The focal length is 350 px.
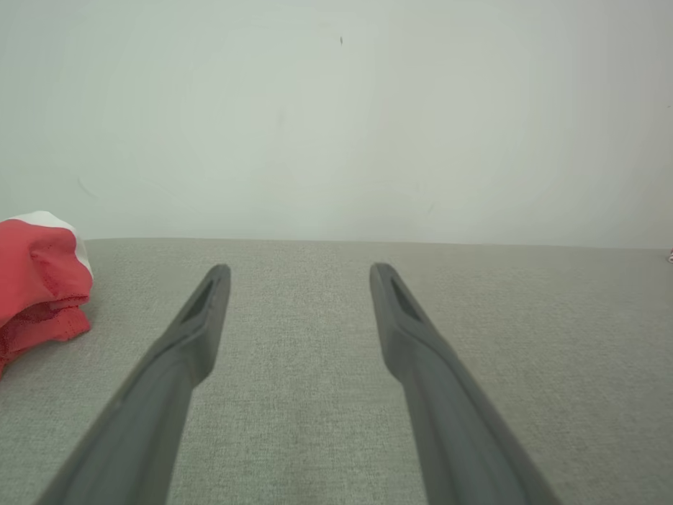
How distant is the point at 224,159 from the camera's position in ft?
1.737

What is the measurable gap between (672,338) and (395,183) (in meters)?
0.381

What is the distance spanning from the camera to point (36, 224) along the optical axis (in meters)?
0.241

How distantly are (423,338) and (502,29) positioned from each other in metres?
0.590

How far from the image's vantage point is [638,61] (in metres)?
0.571

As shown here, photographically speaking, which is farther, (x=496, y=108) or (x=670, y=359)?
(x=496, y=108)

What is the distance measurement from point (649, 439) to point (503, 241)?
0.476m

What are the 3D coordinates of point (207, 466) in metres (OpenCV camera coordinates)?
(-0.070, 0.117, 0.186)

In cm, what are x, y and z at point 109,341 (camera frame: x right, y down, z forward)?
(-17.4, 6.9, 25.2)

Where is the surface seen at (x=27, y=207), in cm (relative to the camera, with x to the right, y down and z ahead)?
(-50.3, -7.2, 50.8)

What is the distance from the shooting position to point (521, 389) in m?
0.257

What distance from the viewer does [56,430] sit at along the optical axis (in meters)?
0.189

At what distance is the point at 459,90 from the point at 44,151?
2.098ft

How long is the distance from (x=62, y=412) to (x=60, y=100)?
0.468 m

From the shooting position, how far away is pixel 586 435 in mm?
232

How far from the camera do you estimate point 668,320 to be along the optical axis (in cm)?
35.4

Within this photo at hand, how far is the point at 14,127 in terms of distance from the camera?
454 millimetres

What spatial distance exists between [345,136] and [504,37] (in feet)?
0.875

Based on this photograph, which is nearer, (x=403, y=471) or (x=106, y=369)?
(x=403, y=471)

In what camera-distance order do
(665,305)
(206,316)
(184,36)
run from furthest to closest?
(184,36) > (665,305) > (206,316)

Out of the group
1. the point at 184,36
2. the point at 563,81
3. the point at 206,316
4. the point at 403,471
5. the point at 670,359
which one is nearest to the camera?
the point at 206,316

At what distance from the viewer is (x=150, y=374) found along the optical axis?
2.59 inches

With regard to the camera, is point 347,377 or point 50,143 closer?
point 347,377
